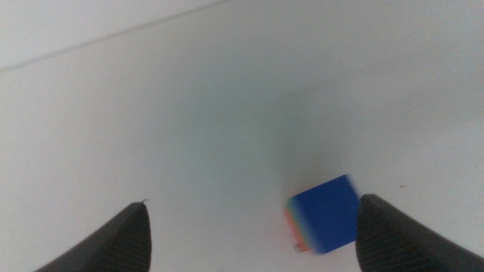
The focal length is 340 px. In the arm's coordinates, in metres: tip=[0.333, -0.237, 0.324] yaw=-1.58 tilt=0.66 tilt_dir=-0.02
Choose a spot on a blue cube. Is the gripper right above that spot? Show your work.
Blue cube: pixel (327, 220)
Spot straight below the gripper: (247, 236)
Error right in the picture ≈ 0.062 m
Error up in the picture ≈ 0.010 m
Picture right, in the arm's axes = (cos(yaw), sin(yaw)) = (cos(-1.58), sin(-1.58)) = (-0.009, -1.000)
Picture up, in the arm's axes = (-sin(yaw), cos(yaw)) = (1.000, -0.009)
Move = error right * picture right + error up * picture up = 0.062 * (-0.009, -1.000) + 0.010 * (1.000, -0.009) = (0.009, -0.062) m
New position = tip + move = (0.333, -0.237) + (0.009, -0.062) = (0.342, -0.299) m
Length of the move = sqrt(0.009^2 + (-0.062)^2) = 0.063 m
Lined up (within 0.02 m)? 0.063 >= 0.02, so no
